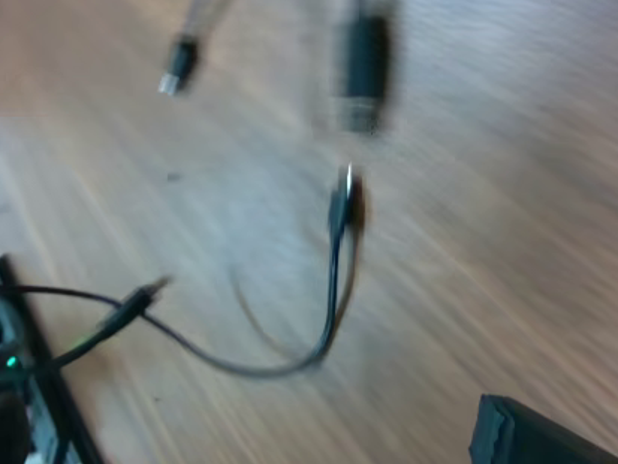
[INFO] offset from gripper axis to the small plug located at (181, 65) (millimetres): 42 left, 49 up
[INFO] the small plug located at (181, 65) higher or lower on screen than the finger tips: higher
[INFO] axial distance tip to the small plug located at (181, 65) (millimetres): 202
